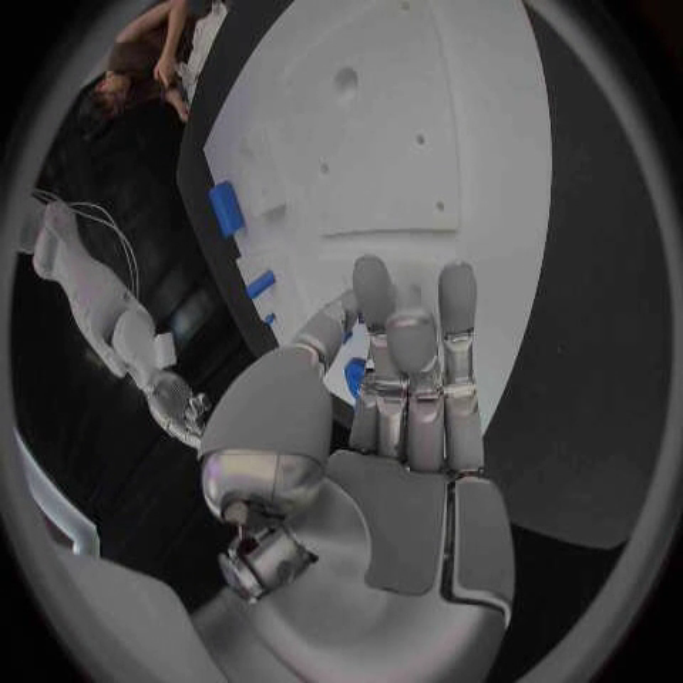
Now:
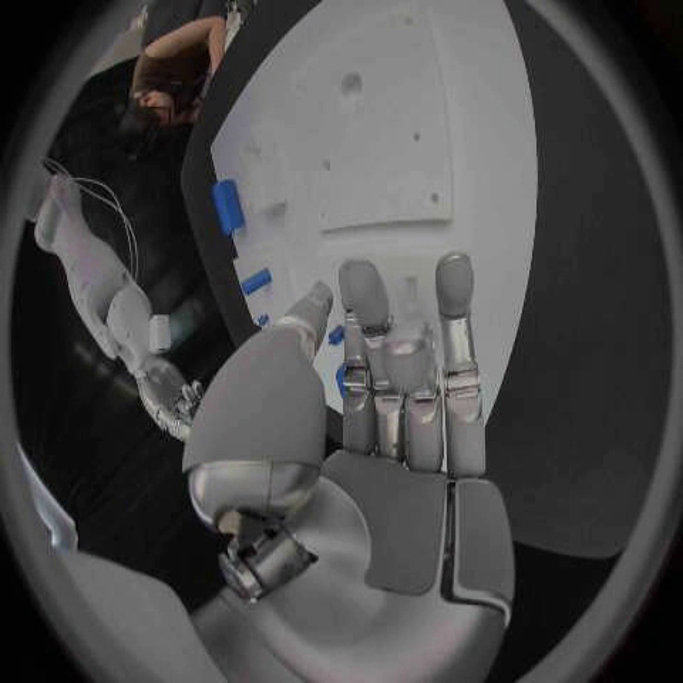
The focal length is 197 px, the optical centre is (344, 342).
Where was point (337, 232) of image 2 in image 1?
[340, 237]
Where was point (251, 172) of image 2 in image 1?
[247, 177]
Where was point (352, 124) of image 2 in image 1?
[349, 126]
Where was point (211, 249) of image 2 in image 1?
[213, 248]
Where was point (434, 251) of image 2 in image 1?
[439, 260]
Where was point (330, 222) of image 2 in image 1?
[332, 228]
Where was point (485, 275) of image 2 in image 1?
[492, 285]
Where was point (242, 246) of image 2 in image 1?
[244, 247]
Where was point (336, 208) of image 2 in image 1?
[337, 214]
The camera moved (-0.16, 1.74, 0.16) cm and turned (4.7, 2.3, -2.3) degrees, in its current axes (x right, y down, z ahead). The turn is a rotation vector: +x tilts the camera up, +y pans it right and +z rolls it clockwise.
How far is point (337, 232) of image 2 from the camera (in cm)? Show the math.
Same point in image 1: (340, 237)
Lens distortion: too large to triangulate
Depth ≈ 15.6 cm
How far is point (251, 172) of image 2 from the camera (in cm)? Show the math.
Same point in image 1: (247, 177)
Lens distortion: too large to triangulate
Depth ≈ 16.0 cm
